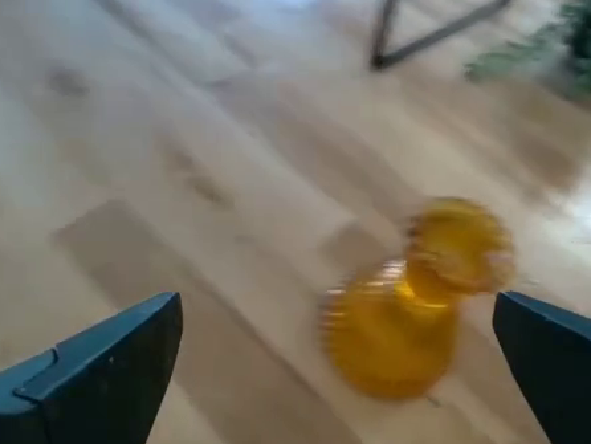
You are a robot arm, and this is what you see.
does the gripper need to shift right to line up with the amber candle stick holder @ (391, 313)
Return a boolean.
true

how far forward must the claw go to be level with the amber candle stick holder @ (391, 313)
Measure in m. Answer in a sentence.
The forward offset of the amber candle stick holder @ (391, 313) from the gripper's fingertips along the tool axis is 0.094 metres.

